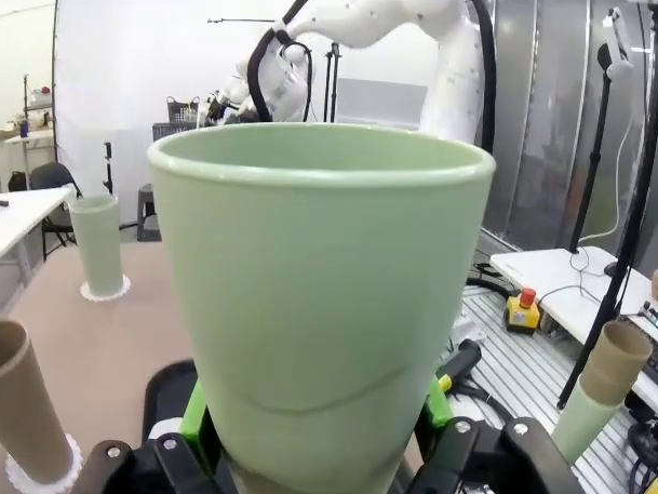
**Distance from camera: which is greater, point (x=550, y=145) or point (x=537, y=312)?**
point (x=550, y=145)

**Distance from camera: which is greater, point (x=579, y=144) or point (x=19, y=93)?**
point (x=19, y=93)

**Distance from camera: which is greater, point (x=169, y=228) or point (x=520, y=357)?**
point (x=520, y=357)

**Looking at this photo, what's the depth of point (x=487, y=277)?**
984 millimeters

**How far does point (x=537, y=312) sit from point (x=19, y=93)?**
3970 millimeters

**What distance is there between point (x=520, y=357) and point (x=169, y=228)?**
830 millimeters

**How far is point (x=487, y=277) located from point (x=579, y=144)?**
1908 millimeters

